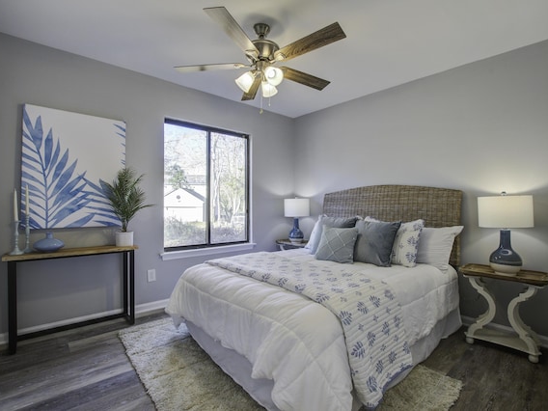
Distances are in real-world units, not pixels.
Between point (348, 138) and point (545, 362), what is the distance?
2.99 m

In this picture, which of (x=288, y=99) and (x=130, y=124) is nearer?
(x=130, y=124)

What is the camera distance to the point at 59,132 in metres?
2.71

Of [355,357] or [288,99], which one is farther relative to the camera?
[288,99]

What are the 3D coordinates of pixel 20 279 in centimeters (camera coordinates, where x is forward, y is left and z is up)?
(258, 226, -66)

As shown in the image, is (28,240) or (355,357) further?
(28,240)

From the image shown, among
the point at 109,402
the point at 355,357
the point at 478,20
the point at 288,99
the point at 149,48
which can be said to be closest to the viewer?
the point at 355,357

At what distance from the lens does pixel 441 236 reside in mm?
2715

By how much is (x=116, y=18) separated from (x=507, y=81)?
136 inches

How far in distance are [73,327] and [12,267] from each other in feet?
2.58

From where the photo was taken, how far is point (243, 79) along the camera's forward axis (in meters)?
2.34

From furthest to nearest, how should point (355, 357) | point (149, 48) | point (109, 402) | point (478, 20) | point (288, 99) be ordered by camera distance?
1. point (288, 99)
2. point (149, 48)
3. point (478, 20)
4. point (109, 402)
5. point (355, 357)

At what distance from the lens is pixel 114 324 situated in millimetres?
2891

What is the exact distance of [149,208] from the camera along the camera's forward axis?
327cm

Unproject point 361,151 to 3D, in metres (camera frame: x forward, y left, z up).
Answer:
(3.78, -1.18, 0.72)

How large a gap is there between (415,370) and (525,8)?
9.11 feet

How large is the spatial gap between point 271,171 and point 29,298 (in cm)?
316

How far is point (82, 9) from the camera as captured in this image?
2173 millimetres

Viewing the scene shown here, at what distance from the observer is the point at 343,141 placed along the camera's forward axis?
3995 mm

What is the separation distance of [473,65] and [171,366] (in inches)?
152

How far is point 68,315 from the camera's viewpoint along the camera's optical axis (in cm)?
280

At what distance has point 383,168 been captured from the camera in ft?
11.6

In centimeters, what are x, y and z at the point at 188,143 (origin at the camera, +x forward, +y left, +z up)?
(368, 110, 80)
